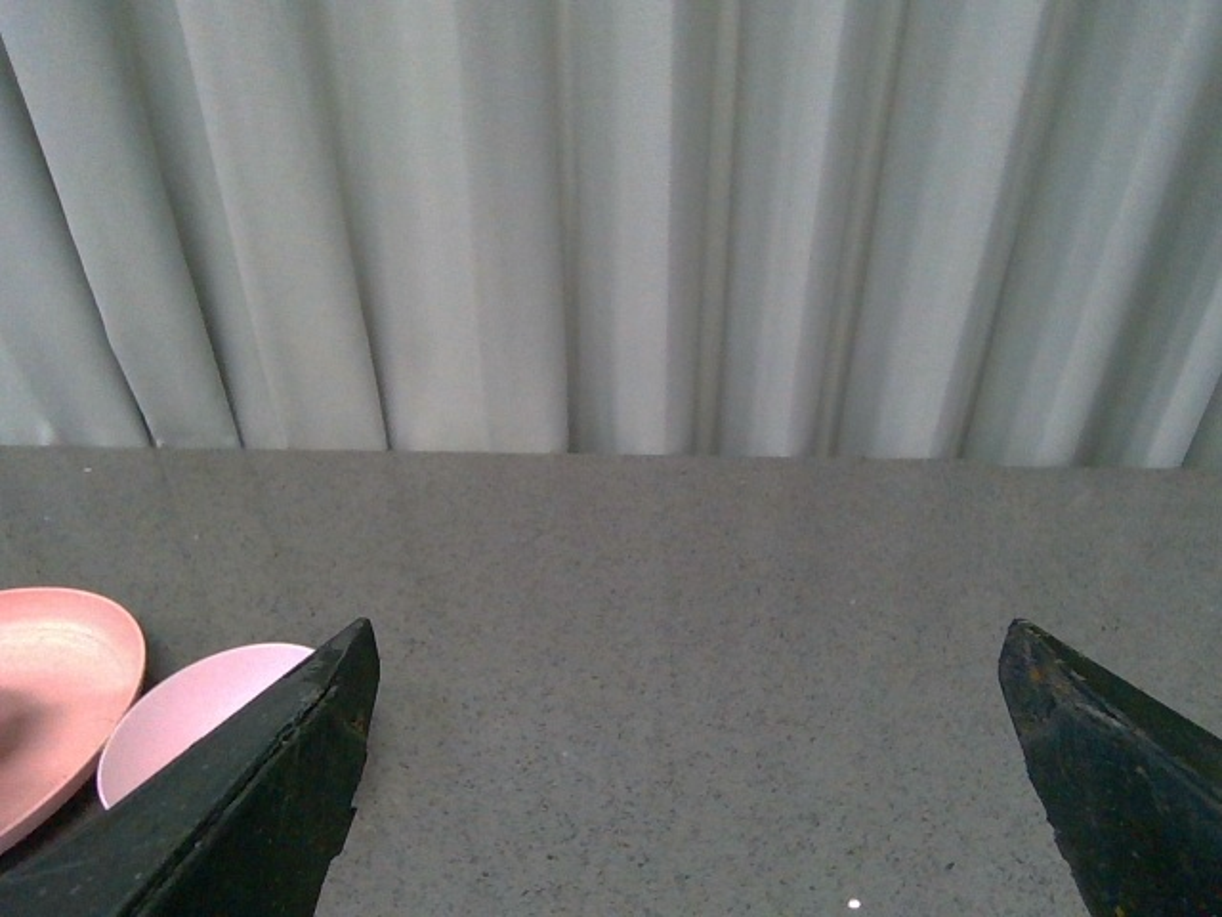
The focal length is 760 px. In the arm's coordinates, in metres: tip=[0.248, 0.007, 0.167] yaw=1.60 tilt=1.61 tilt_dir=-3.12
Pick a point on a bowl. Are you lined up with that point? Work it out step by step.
Bowl: at (193, 717)
Going straight down, the gripper lands: below the image
Gap right in the image ≈ -0.246 m
Gap up in the image ≈ 0.228 m
Image right, in the arm's axes = (cos(yaw), sin(yaw)) = (cos(1.60), sin(1.60)) = (-0.029, 1.000)
Image up, in the arm's axes = (-sin(yaw), cos(yaw)) = (-1.000, -0.029)
Move = gap right × image right + gap up × image up = -0.246 × (-0.029, 1.000) + 0.228 × (-1.000, -0.029) = (-0.221, -0.253) m
Target = tip + move = (0.248, 0.007) + (-0.221, -0.253) = (0.027, -0.246) m
Distance to move = √((-0.221)² + (-0.253)²) = 0.336 m
Lined up (within 0.02 m)? 0.336 ≥ 0.02, so no
